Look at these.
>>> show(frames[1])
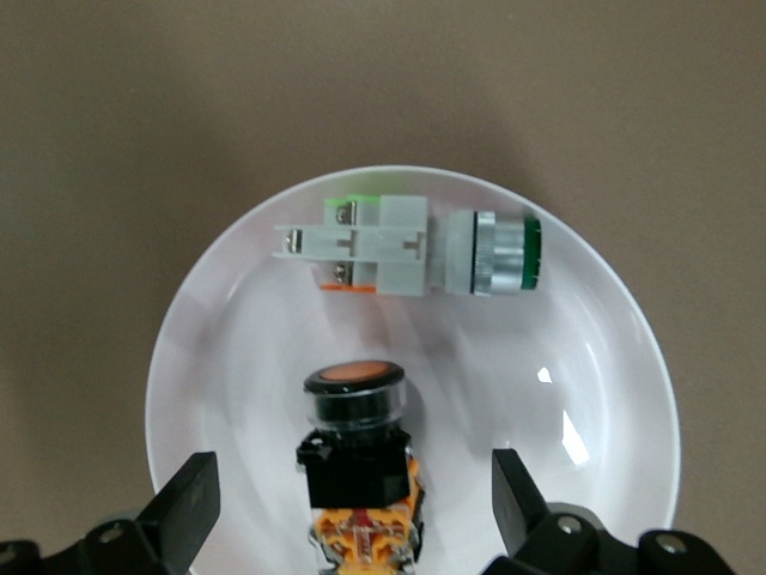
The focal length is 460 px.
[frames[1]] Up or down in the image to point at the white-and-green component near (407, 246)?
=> up
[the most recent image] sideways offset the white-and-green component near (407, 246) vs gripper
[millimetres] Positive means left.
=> -17
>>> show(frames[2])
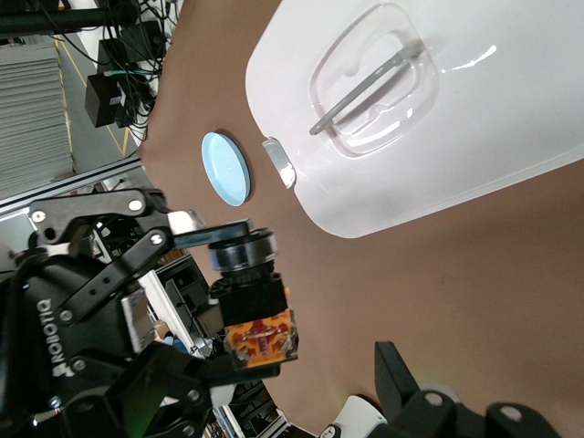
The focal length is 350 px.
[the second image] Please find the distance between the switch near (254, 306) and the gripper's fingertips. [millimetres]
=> 26
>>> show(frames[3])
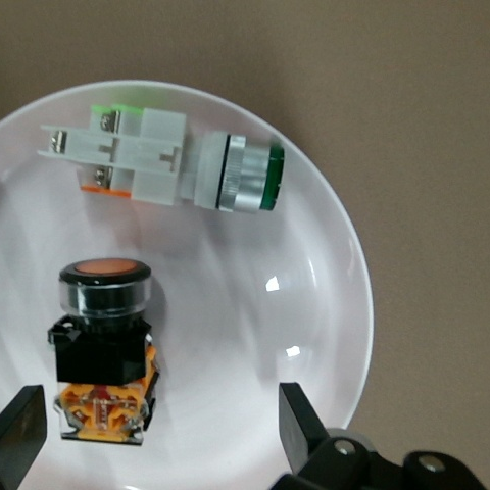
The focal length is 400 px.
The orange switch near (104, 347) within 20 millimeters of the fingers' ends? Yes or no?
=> No.
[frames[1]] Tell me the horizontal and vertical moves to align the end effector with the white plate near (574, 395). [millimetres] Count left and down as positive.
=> (-77, -23)
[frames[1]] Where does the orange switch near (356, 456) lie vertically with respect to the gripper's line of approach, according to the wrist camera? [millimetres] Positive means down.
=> -8
